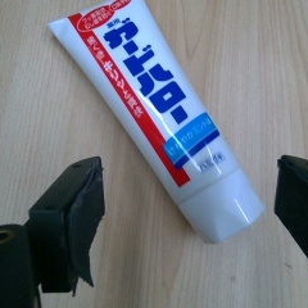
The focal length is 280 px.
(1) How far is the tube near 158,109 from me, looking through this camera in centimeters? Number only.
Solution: 13.9
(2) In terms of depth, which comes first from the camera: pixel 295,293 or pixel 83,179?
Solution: pixel 83,179
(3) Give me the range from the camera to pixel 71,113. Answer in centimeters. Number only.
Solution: 16.5
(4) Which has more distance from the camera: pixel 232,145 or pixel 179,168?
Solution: pixel 232,145
